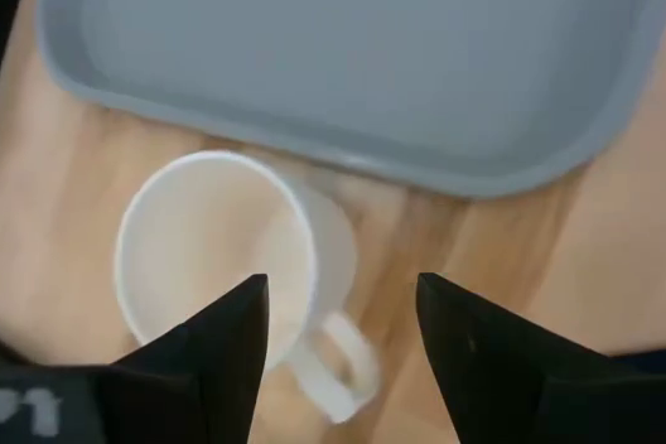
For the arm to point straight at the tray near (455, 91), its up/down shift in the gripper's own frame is 47mm up.
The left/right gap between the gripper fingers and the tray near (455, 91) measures 64mm to the right.
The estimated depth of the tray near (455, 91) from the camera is 206mm.
